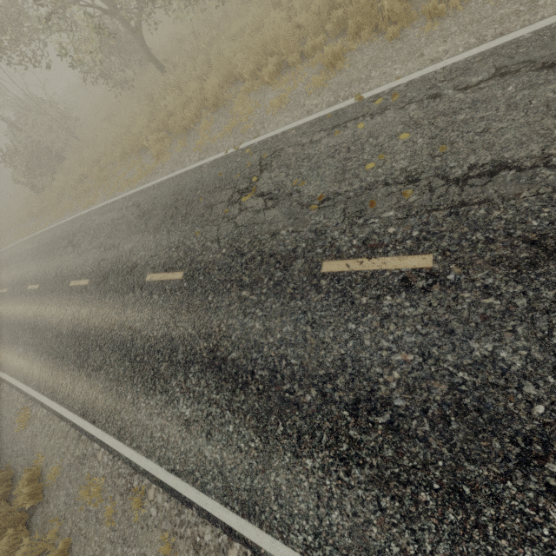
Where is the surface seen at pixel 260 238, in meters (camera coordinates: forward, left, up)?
(5.34, 0.34, 0.76)

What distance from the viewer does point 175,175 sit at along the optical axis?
28.8ft

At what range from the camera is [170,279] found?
6520 millimetres

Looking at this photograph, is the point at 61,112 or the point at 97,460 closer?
the point at 97,460

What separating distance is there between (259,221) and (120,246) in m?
5.69

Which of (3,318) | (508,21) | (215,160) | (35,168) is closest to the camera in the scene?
(508,21)

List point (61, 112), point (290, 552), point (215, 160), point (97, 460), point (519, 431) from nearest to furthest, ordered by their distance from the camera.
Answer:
point (519, 431), point (290, 552), point (97, 460), point (215, 160), point (61, 112)

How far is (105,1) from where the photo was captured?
1096cm

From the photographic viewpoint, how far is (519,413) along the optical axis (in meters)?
2.56

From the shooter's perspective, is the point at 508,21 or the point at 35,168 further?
the point at 35,168

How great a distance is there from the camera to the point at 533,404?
8.29ft

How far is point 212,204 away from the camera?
6.78m

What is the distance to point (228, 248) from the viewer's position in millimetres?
5773

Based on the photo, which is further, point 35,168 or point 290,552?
point 35,168

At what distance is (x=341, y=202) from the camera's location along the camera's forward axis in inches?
180

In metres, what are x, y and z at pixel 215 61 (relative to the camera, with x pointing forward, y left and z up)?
(9.87, 2.24, 7.69)

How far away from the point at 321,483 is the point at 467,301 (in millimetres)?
2710

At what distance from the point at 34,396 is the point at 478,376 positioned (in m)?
11.5

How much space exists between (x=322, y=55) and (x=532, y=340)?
7599 millimetres

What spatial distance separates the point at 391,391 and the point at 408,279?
4.51 feet

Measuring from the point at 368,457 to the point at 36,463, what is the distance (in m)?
8.91

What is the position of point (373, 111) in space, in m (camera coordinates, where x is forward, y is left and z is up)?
(5.04, -1.73, 3.02)

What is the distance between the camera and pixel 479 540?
96.2 inches
